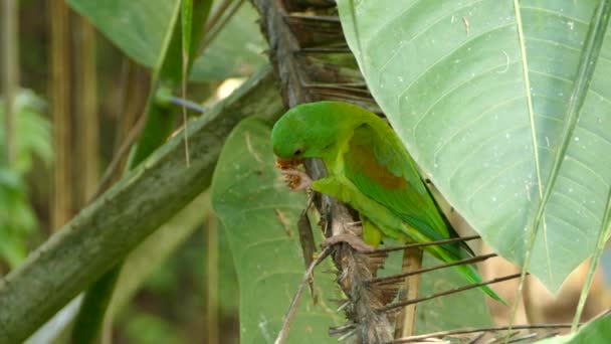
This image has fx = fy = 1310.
- distance camera the green parrot near column 368, row 176
- 0.831m
- How long is it, the green parrot near column 368, row 176?
- 0.180m
- open gripper how much for the green parrot near column 368, row 176?
- 0.052m
